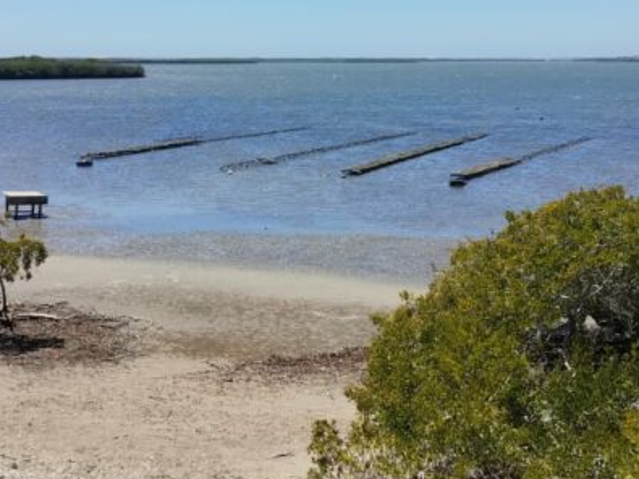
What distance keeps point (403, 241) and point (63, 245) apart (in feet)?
30.9

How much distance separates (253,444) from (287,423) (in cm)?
96

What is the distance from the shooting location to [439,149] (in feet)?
186

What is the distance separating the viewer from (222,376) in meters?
15.2

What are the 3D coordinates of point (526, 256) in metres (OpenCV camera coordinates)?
(2.58, 0.21, 12.28)

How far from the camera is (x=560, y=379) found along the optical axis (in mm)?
10287

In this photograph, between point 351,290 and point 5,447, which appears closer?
point 5,447

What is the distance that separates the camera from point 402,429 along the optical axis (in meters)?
9.66

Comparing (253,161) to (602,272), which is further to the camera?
(253,161)

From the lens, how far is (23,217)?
31.2 m

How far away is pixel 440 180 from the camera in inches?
1679

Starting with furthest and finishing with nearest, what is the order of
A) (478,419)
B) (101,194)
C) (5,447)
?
(101,194)
(5,447)
(478,419)

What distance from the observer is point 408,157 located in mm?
51259

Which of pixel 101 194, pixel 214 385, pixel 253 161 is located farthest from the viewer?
pixel 253 161

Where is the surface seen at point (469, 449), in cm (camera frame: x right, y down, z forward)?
(142, 197, 940)

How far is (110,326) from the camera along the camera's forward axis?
17907 millimetres

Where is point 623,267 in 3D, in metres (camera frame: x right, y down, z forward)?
(3.67, 0.33, 11.90)

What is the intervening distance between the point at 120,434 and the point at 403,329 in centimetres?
393

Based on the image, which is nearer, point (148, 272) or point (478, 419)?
point (478, 419)

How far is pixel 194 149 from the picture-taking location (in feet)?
181

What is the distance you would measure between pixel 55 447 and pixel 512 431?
5.51 metres

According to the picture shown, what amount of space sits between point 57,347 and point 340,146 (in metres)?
42.9

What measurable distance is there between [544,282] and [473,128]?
62.6 m
